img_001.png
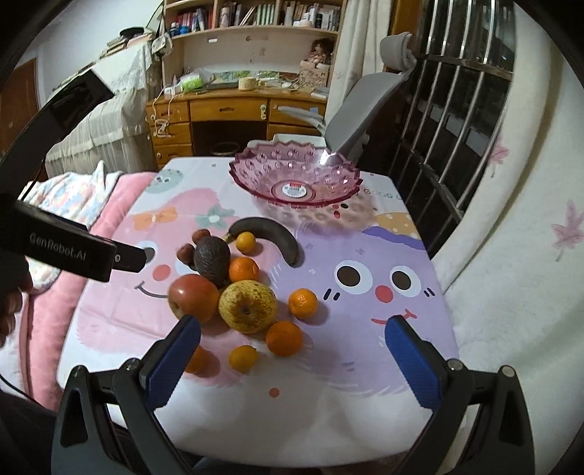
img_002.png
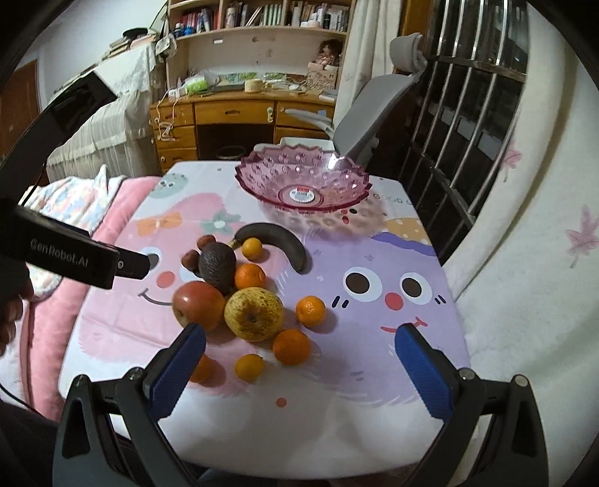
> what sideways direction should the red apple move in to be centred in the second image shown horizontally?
Right.
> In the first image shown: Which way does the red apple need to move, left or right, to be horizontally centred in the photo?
Right.
